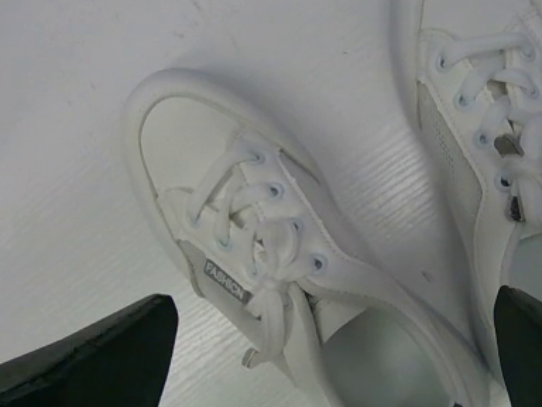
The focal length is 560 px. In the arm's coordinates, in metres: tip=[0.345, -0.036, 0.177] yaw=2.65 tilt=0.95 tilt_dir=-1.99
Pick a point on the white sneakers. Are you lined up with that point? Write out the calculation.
White sneakers: pixel (251, 242)
Spot straight below the gripper: (359, 292)
Offset right in the image ≈ -0.045 m
Offset up in the image ≈ 0.021 m
Image right, in the arm's axes = (cos(yaw), sin(yaw)) = (cos(2.65), sin(2.65)) = (-0.882, 0.472)
Image up, in the arm's axes = (-sin(yaw), cos(yaw)) = (-0.472, -0.882)
Move = offset right × image right + offset up × image up = -0.045 × (-0.882, 0.472) + 0.021 × (-0.472, -0.882) = (0.030, -0.040) m
Target = tip + move = (0.345, -0.036) + (0.030, -0.040) = (0.375, -0.076) m
Length of the move = √(0.030² + (-0.040)²) = 0.050 m
Lined up (within 0.02 m)? 0.050 ≥ 0.02, so no
